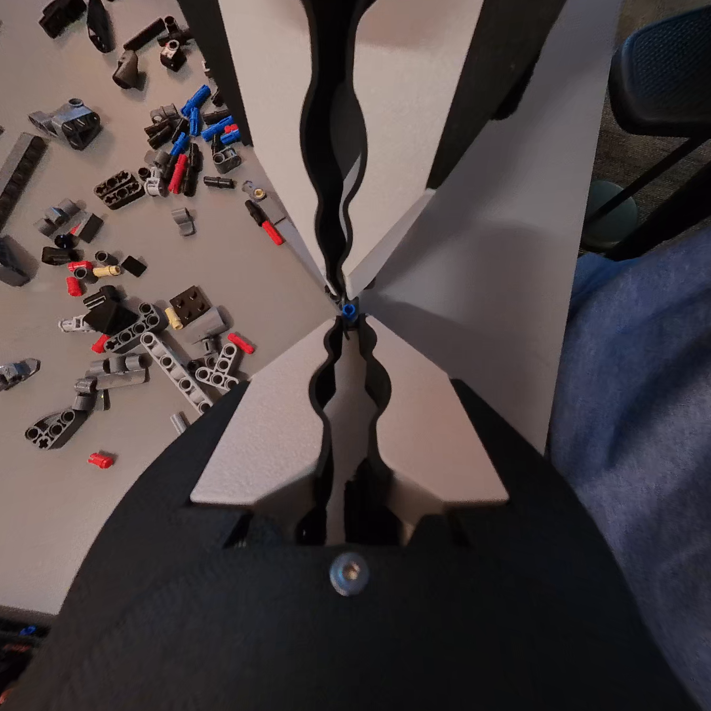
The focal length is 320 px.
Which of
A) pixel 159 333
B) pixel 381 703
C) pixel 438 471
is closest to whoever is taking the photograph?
pixel 381 703

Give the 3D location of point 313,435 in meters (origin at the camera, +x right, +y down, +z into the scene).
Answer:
(-0.010, 0.019, 0.077)

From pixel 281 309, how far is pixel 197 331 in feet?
0.149

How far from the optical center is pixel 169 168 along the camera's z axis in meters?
0.185

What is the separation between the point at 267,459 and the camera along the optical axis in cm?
7.2

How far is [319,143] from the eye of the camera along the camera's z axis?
98 millimetres

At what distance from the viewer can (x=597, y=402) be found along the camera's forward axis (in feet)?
0.640

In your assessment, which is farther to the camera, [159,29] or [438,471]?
[159,29]

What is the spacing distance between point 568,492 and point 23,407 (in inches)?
9.38

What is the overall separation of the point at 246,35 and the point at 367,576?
12.0 cm

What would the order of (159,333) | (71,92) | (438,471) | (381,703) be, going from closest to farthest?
(381,703) → (438,471) → (159,333) → (71,92)

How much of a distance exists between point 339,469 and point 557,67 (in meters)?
0.290

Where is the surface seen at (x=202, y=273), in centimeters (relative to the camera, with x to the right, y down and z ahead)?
(-8.7, -4.6, 18.0)

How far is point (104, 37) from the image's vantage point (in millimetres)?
198

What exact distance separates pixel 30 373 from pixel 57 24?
8.80 inches

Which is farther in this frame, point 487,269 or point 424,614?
point 487,269

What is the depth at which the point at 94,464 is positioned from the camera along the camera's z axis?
162 millimetres

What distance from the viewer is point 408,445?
0.075m

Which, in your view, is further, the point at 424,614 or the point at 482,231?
the point at 482,231

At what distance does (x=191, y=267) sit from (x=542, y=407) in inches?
8.29

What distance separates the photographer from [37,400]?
0.545 feet

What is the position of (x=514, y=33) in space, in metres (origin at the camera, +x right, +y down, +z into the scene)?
(0.031, -0.062, 0.061)

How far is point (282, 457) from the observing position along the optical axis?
7.2cm
